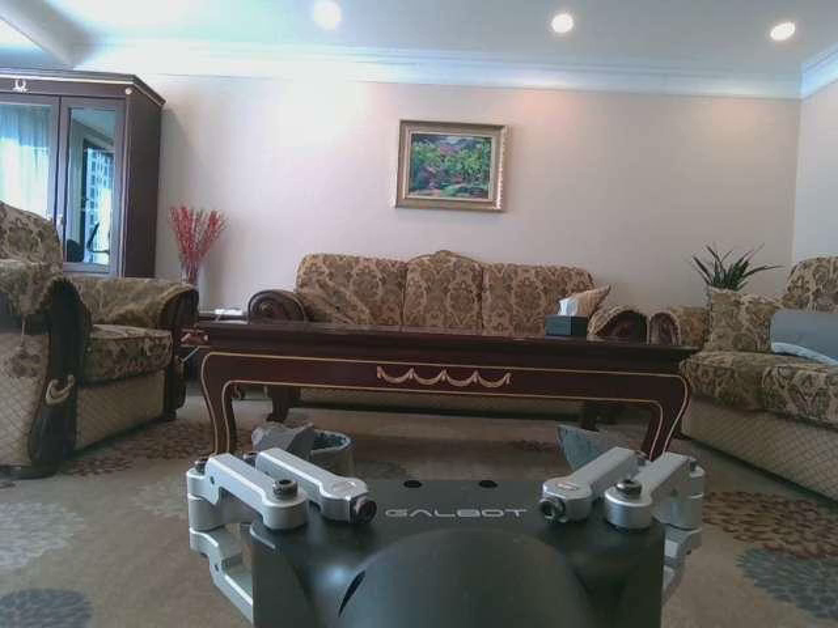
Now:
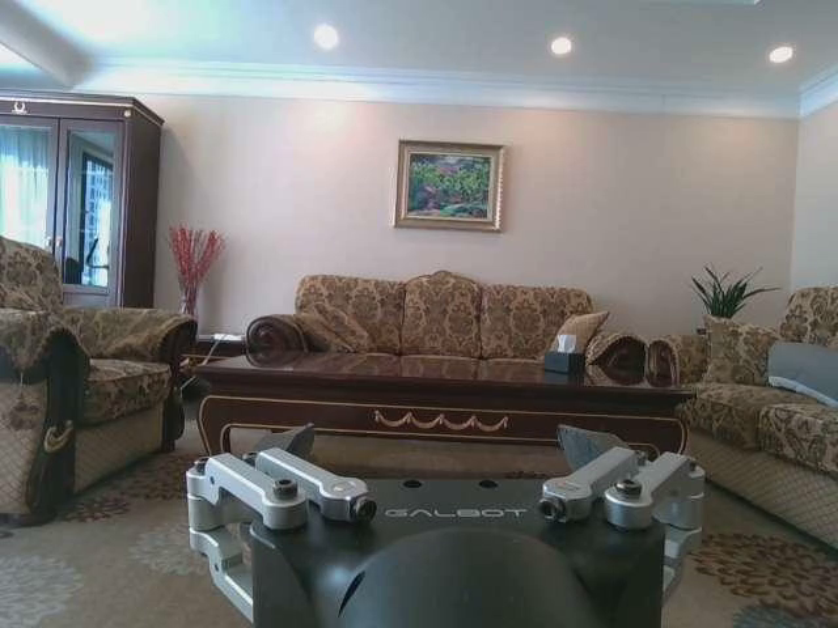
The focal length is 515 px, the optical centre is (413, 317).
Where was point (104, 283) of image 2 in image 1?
[104, 263]
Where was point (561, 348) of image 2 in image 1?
[563, 312]
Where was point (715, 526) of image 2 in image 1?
[718, 485]
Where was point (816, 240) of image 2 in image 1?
[817, 218]
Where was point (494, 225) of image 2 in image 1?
[494, 205]
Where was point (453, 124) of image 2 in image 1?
[454, 104]
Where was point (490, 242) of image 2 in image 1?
[491, 222]
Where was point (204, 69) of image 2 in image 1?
[205, 50]
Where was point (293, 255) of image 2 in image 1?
[294, 235]
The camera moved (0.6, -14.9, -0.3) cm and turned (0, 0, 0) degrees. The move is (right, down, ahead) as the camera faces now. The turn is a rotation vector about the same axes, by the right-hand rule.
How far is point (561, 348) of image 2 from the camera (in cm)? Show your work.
Match in image 1: (563, 312)
Lens distortion: small
Without the rotation = (563, 312) rotated by (0, 0, 0) degrees = (563, 312)
Disparity in y = 312 - 348 = -36 px
Pixels from centre = 312 - 317 = -5 px
Depth = (focal length * move down - pixels from centre * move ahead) / disparity = (515 * (-14.9) - (-5) * (-0.3)) / (-36) = (-7673.5 - 1.5) / (-36) = -7675 / (-36) = 213.2 cm
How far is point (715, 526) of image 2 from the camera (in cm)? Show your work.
Match in image 1: (718, 485)
Lens distortion: small
Without the rotation = (718, 485) rotated by (0, 0, 0) degrees = (718, 485)
Disparity in y = 485 - 526 = -41 px
Pixels from centre = 485 - 317 = 168 px
Depth = (focal length * move down - pixels from centre * move ahead) / disparity = (515 * (-14.9) - 168 * (-0.3)) / (-41) = (-7673.5 - (-50.4)) / (-41) = -7623.1 / (-41) = 185.9 cm
